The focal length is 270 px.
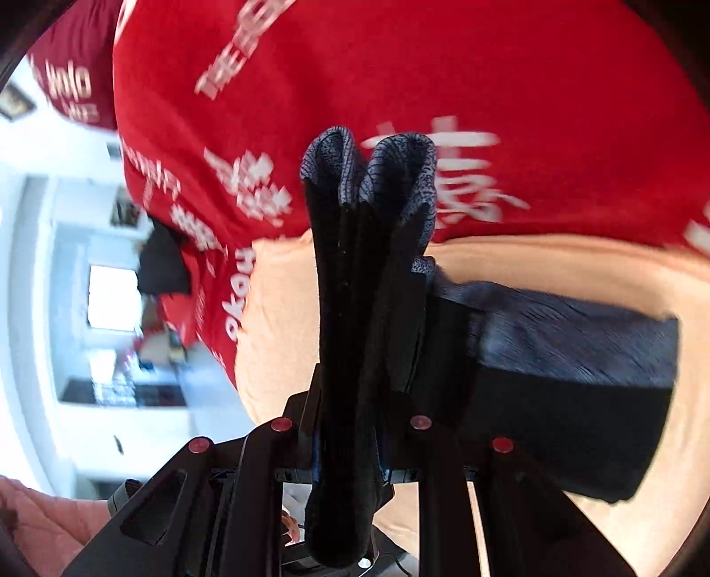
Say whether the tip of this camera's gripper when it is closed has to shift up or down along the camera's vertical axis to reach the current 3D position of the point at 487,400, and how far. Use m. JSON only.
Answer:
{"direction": "down", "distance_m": 0.055}

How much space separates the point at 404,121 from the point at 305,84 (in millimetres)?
117

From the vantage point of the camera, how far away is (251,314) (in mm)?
674

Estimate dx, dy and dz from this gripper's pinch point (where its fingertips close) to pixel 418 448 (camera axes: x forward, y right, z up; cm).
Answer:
(-5.8, 2.0, -0.7)

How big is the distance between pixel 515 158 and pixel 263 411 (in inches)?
25.62

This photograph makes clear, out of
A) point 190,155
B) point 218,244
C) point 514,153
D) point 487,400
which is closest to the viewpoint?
point 514,153

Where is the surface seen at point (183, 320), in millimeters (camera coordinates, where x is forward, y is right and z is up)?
(1219, -842, -99)

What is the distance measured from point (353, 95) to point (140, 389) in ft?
13.589

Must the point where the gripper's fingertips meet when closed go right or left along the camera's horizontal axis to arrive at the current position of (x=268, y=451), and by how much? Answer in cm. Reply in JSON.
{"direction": "left", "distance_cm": 2.3}

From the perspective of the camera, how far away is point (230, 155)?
1.282 ft

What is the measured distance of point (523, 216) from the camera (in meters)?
0.231

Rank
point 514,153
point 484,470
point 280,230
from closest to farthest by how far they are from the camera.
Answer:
point 484,470 < point 514,153 < point 280,230

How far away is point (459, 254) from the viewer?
0.309m

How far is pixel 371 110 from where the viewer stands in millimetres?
213

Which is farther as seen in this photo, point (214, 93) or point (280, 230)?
point (280, 230)

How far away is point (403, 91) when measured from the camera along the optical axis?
17.4 cm

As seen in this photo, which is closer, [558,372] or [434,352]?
[558,372]

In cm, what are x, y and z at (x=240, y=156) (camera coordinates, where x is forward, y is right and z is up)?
(38.4, -17.8, 24.2)

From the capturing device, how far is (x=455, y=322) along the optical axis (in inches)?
9.86

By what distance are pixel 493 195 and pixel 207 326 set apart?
40.18 inches

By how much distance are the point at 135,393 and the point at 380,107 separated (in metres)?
4.160

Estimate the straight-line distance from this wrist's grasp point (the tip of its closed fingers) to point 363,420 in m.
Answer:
0.039

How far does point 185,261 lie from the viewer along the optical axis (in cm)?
120.1

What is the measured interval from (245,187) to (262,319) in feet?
1.007

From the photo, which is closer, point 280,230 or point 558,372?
point 558,372

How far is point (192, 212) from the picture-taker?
776 mm

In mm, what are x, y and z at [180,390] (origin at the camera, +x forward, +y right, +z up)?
(3077, -2272, -1210)
